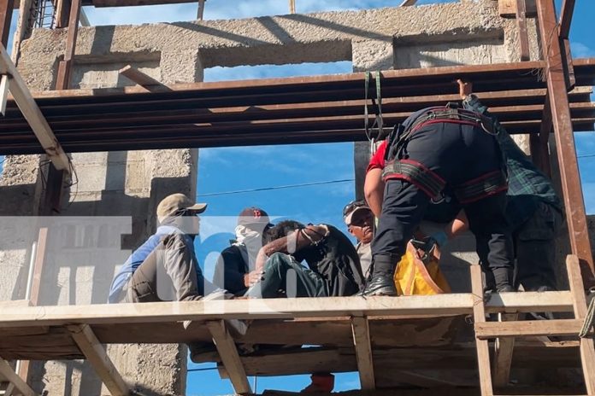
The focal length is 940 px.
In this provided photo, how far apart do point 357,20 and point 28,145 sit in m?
3.34

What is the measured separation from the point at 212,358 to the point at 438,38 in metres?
4.09

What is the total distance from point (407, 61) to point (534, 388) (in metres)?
3.60

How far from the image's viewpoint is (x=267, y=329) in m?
6.25

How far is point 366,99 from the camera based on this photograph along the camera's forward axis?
7.50m

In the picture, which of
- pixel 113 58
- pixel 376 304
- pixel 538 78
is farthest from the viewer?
pixel 113 58

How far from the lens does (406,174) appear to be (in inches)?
242

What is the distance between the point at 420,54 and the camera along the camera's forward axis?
29.7 ft

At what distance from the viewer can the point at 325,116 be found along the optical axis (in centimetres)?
793

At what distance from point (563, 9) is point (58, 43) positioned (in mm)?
5076

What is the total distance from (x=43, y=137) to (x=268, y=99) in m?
2.00

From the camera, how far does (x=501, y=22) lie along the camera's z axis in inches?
351

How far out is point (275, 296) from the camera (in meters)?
6.43

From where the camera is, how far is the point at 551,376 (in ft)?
23.5

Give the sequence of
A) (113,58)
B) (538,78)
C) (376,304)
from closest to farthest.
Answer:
(376,304) → (538,78) → (113,58)

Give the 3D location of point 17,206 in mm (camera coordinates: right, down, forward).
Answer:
(-2582, 83, 8688)

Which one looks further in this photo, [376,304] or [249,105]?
[249,105]

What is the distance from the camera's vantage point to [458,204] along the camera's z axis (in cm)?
665

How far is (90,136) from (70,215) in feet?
2.76

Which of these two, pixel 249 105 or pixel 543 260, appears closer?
pixel 543 260

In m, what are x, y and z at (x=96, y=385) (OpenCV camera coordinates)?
(-1.69, 1.57, 7.90)

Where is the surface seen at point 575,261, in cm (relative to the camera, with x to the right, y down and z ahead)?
(174, 40, 588)

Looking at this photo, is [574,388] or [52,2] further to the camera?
[52,2]
